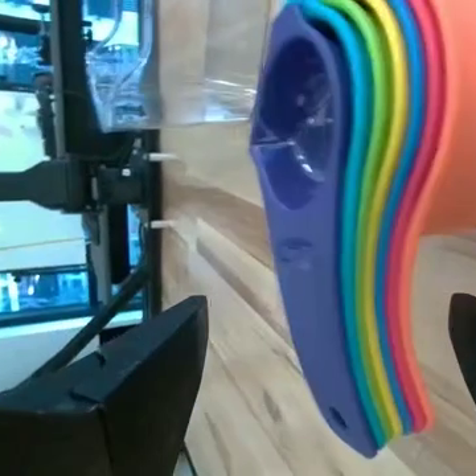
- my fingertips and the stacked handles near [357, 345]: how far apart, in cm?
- 1.4 cm
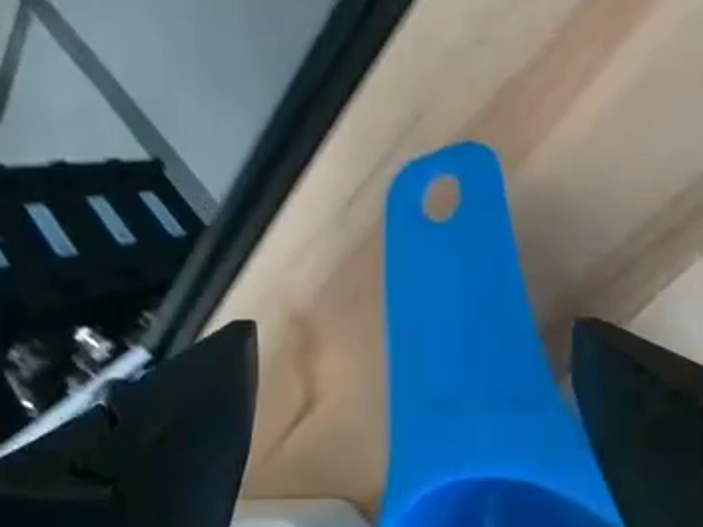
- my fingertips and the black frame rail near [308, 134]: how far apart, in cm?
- 10.8 cm
